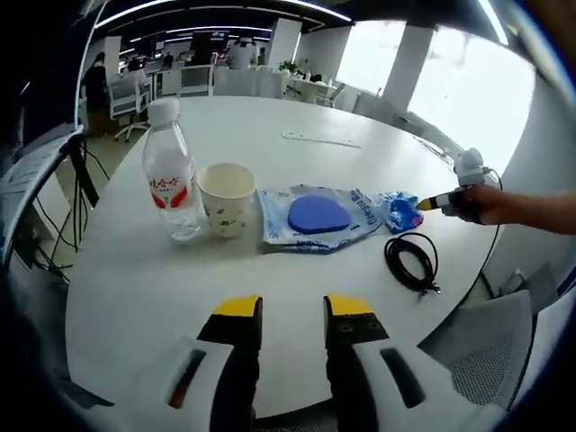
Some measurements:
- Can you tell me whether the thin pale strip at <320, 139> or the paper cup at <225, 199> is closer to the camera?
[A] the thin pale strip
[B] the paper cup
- B
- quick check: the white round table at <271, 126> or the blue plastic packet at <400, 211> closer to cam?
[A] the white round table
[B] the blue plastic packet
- B
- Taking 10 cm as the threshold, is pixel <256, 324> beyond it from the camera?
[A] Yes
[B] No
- B
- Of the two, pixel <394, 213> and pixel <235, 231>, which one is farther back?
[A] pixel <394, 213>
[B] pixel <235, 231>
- A
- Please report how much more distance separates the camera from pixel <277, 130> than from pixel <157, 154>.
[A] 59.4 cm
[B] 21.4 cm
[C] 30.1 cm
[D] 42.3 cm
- D
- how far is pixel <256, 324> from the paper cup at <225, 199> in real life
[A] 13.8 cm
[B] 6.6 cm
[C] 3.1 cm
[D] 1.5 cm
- A
